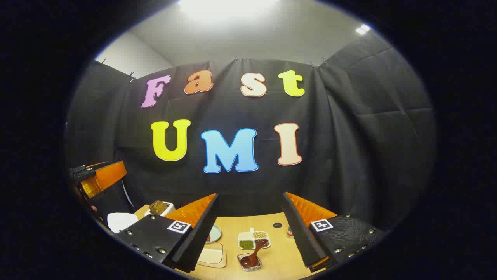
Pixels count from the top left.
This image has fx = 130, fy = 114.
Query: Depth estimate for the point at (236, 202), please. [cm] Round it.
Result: 71 cm
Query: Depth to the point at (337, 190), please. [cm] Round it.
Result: 61 cm
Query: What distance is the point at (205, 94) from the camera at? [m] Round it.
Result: 0.75 m
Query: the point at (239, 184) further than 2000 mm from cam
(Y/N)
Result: N
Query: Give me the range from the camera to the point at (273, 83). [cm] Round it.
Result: 81 cm
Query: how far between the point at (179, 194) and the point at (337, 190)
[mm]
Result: 1062 mm
